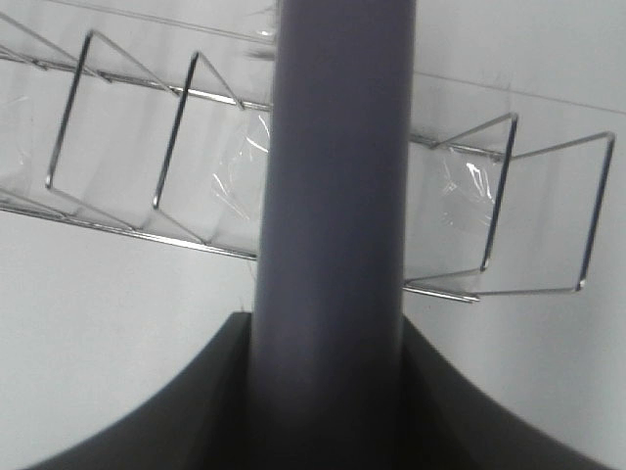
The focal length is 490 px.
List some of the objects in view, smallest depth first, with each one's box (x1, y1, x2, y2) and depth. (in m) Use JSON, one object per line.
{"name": "metal wire rack", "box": [0, 12, 615, 304], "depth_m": 0.260}
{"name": "clear plastic bag", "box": [0, 96, 32, 195], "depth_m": 0.264}
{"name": "clear plastic bag", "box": [211, 112, 270, 223], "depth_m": 0.267}
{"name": "clear plastic bag", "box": [441, 149, 502, 233], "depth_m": 0.268}
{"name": "clear plastic bag", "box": [244, 0, 282, 41], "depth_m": 0.270}

